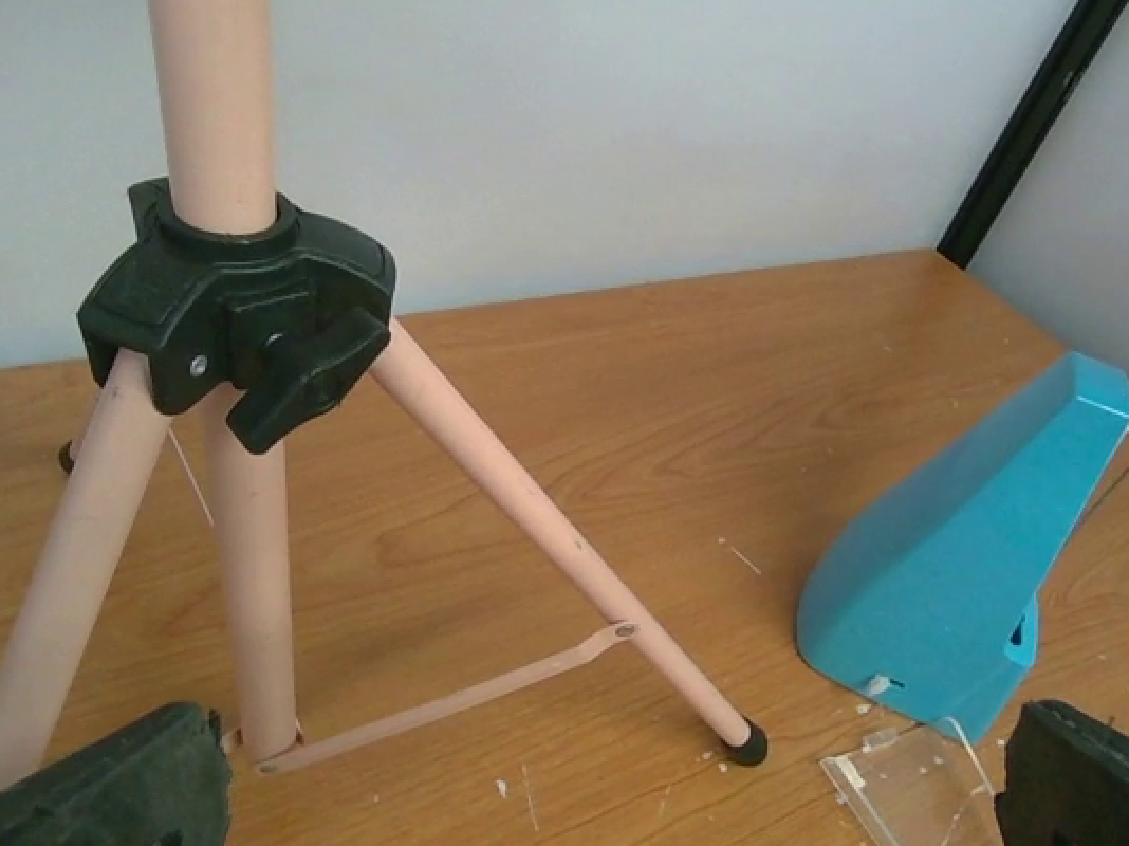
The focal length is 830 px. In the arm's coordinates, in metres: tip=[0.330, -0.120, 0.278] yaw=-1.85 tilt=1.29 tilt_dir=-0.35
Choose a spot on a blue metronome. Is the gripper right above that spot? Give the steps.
Blue metronome: at (918, 608)
Spot straight below the gripper: below the picture
Offset right in the picture ≈ 0.201 m
Offset up in the picture ≈ 0.207 m
Picture right, in the arm's axes = (cos(yaw), sin(yaw)) = (cos(-1.85), sin(-1.85)) = (-0.276, -0.961)
Picture up, in the arm's axes = (-sin(yaw), cos(yaw)) = (0.961, -0.276)
Move = offset right × picture right + offset up × picture up = 0.201 × (-0.276, -0.961) + 0.207 × (0.961, -0.276) = (0.143, -0.250) m
Target = tip + move = (0.330, -0.120) + (0.143, -0.250) = (0.473, -0.370) m
Length of the move = √(0.143² + (-0.250)²) = 0.288 m
Lined up (within 0.02 m)? 0.288 ≥ 0.02, so no
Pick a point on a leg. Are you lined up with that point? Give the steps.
Leg: at (121, 447)
Spot straight below the gripper: below the picture
Offset right in the picture ≈ -0.089 m
Offset up in the picture ≈ 0.069 m
Picture right, in the arm's axes = (cos(yaw), sin(yaw)) = (cos(-1.85), sin(-1.85)) = (-0.276, -0.961)
Picture up, in the arm's axes = (-sin(yaw), cos(yaw)) = (0.961, -0.276)
Move = offset right × picture right + offset up × picture up = -0.089 × (-0.276, -0.961) + 0.069 × (0.961, -0.276) = (0.091, 0.066) m
Target = tip + move = (0.330, -0.120) + (0.091, 0.066) = (0.421, -0.054) m
Length of the move = √(0.091² + 0.066²) = 0.112 m
Lined up (within 0.02 m)? 0.112 ≥ 0.02, so no
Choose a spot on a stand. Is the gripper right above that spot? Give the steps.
Stand: at (242, 311)
Spot straight below the gripper: below the picture
Offset right in the picture ≈ -0.070 m
Offset up in the picture ≈ 0.086 m
Picture right, in the arm's axes = (cos(yaw), sin(yaw)) = (cos(-1.85), sin(-1.85)) = (-0.276, -0.961)
Picture up, in the arm's axes = (-sin(yaw), cos(yaw)) = (0.961, -0.276)
Move = offset right × picture right + offset up × picture up = -0.070 × (-0.276, -0.961) + 0.086 × (0.961, -0.276) = (0.102, 0.044) m
Target = tip + move = (0.330, -0.120) + (0.102, 0.044) = (0.432, -0.076) m
Length of the move = √(0.102² + 0.044²) = 0.111 m
Lined up (within 0.02 m)? 0.111 ≥ 0.02, so no
